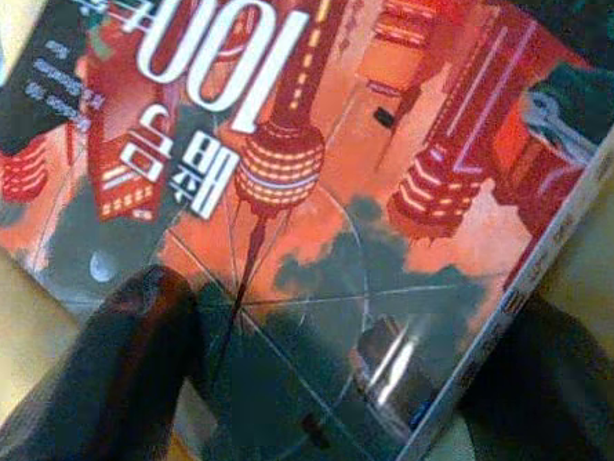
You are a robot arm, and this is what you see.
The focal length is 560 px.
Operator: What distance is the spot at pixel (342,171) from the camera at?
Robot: ~3.5 inches
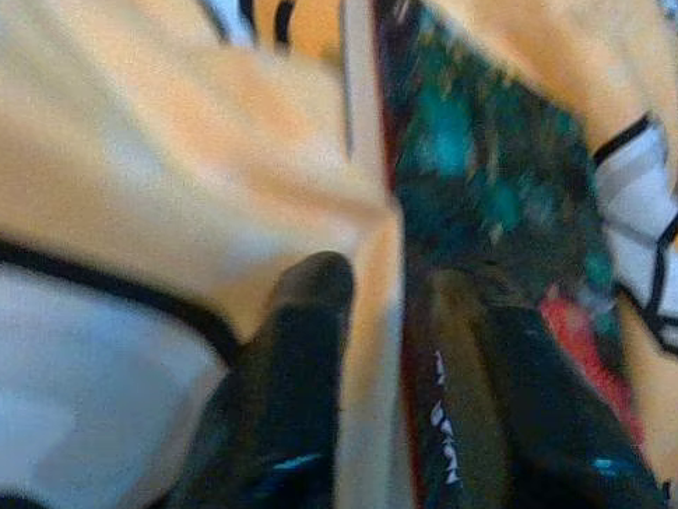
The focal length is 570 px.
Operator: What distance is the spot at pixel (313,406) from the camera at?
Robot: ~2.5 inches
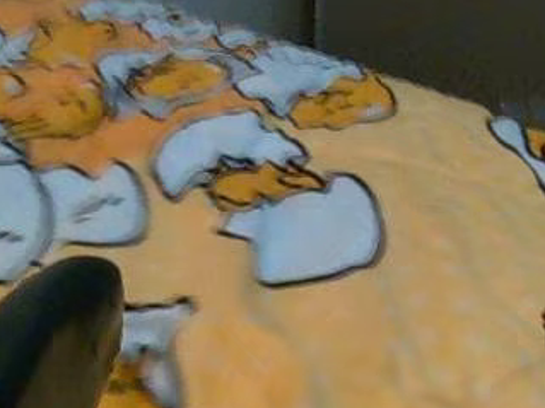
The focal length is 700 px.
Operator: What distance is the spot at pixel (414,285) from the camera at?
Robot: ~15.7 inches
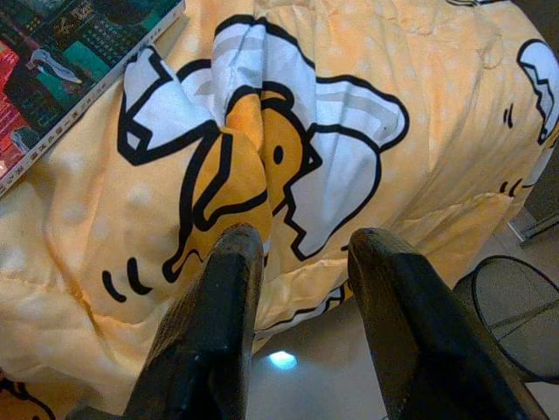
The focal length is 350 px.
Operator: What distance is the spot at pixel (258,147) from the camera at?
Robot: ~7.3 inches
